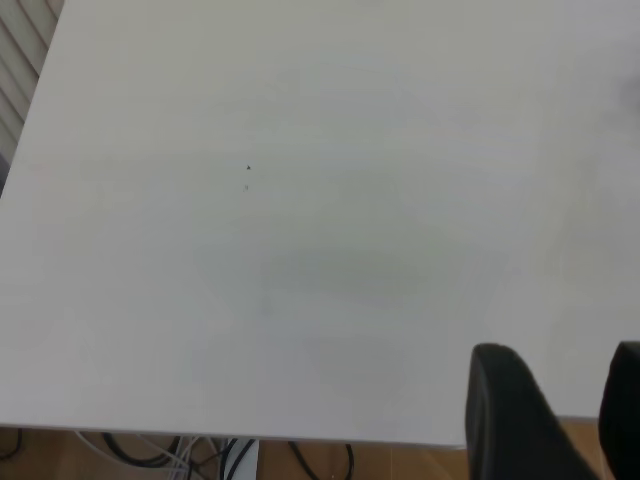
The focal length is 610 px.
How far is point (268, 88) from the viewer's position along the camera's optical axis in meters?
0.590

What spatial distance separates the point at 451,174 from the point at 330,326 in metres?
0.174

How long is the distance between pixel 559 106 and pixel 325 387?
1.088ft

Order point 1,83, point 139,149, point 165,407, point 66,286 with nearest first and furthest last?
point 165,407 → point 66,286 → point 139,149 → point 1,83

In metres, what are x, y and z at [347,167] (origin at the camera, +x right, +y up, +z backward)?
(0.019, 0.072, -0.547)

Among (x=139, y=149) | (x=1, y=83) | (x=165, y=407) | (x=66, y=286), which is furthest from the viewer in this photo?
(x=1, y=83)

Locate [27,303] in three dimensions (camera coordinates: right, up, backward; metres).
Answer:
(-0.246, -0.046, -0.509)

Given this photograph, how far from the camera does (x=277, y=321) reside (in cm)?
49.0

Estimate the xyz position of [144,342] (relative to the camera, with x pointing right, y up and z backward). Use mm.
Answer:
(-145, -76, -489)

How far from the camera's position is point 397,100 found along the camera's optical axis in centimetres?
57.6

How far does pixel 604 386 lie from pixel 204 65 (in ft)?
1.493

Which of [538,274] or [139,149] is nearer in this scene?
[538,274]

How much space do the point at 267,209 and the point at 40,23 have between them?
384 millimetres

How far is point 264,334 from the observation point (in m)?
0.486

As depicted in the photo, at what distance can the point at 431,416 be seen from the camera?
1.482 feet

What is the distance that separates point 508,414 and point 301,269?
417 mm

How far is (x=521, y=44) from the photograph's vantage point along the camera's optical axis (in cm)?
59.5

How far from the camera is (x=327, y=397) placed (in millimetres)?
462

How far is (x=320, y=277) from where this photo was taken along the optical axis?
1.652 feet

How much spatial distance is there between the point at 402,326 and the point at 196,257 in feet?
0.596

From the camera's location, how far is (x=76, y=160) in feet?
1.857

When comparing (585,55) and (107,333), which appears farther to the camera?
(585,55)
